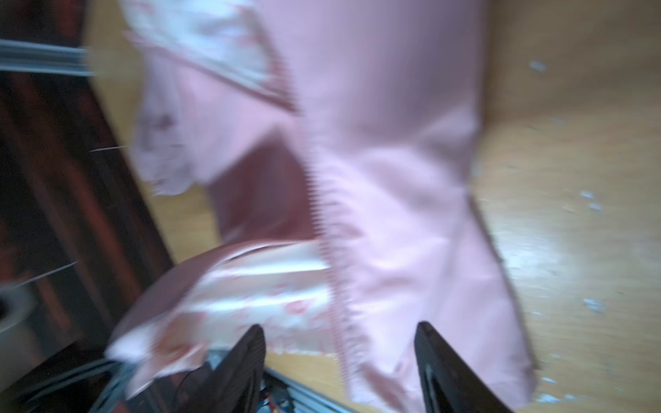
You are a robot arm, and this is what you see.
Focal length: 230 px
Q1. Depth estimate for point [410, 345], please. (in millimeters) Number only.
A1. 190

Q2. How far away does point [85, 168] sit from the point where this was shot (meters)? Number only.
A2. 0.561

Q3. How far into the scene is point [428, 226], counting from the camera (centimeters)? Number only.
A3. 14.7

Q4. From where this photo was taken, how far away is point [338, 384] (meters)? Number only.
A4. 0.342

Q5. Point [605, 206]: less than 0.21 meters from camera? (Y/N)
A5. Y

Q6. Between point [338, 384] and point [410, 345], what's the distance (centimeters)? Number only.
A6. 21.5

